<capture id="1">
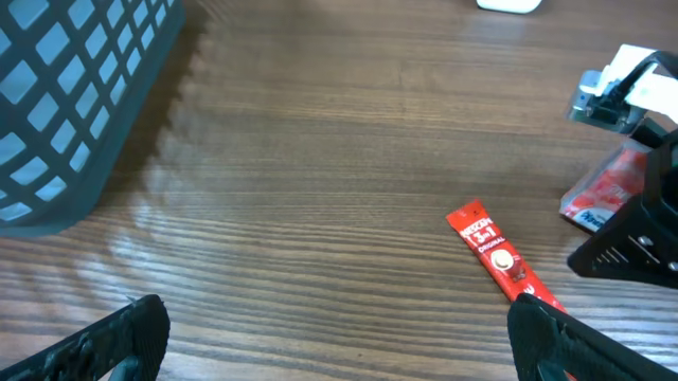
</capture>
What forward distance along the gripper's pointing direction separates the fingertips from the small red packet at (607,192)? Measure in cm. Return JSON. {"value_cm": 17.0}
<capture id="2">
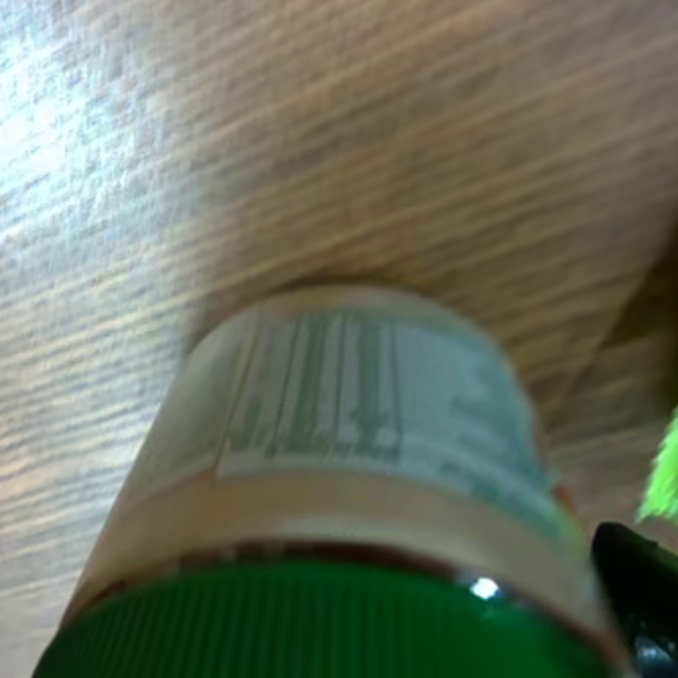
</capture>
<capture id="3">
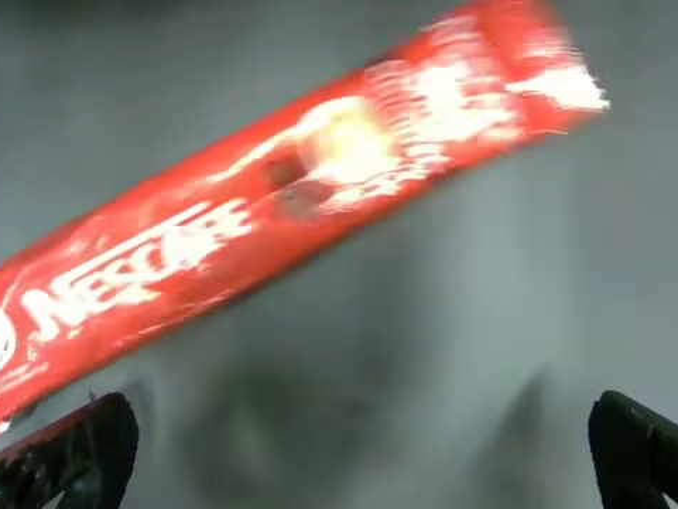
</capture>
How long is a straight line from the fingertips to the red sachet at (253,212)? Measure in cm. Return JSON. {"value_cm": 4.8}
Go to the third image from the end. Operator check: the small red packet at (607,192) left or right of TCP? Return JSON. {"value": "right"}
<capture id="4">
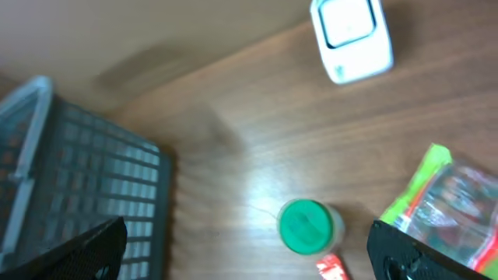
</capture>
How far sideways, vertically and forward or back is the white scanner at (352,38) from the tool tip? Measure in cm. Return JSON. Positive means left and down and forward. {"left_cm": -15.1, "down_cm": -5.3, "forward_cm": 32.3}
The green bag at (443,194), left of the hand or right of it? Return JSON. {"value": "right"}
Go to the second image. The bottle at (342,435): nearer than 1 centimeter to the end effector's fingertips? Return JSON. {"value": false}
